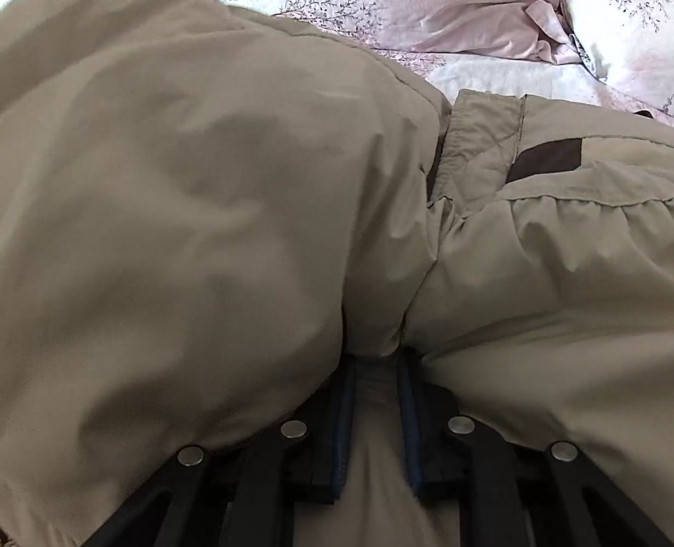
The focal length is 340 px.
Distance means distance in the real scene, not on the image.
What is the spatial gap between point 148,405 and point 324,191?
6.8cm

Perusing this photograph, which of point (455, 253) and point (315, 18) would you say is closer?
point (455, 253)

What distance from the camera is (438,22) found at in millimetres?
240

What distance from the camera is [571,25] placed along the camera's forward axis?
205mm

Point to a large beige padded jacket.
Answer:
[158, 197]

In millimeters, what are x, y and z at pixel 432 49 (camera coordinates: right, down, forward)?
(87, -223, 270)

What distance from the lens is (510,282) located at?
0.271 ft

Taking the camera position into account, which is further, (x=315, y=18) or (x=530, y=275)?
(x=315, y=18)

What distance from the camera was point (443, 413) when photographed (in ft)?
0.26

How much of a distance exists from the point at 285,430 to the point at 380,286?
47 millimetres

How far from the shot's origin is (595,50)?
19.5cm

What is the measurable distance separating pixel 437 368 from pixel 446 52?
317 millimetres

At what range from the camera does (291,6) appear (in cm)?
27.1

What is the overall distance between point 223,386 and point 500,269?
3.03 inches

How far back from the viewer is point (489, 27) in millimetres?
237

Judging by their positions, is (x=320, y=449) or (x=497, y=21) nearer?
(x=320, y=449)

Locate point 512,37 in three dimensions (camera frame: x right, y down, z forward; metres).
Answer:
(0.164, -0.236, 0.238)

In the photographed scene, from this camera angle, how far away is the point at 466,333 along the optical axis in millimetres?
93
